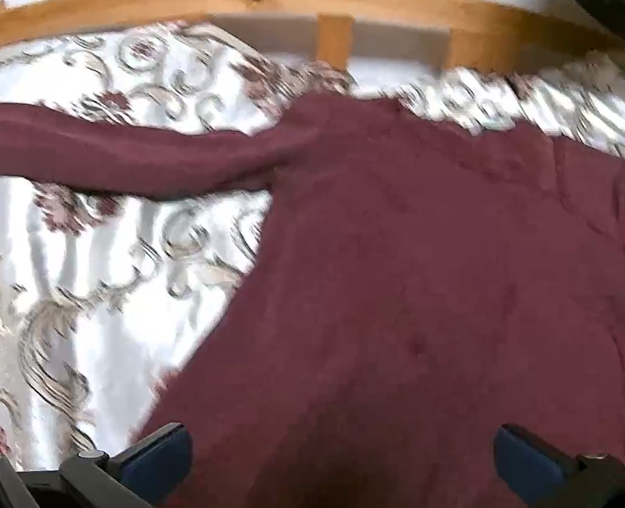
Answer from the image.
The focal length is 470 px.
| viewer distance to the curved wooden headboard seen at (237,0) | 21.7 in |
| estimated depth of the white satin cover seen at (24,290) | 10.9 in |
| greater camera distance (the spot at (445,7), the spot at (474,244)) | The spot at (445,7) |
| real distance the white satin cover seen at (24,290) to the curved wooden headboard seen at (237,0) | 18.1 in |
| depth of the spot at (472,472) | 8.5 in |
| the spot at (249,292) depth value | 12.9 in |
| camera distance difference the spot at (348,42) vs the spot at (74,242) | 9.7 in |
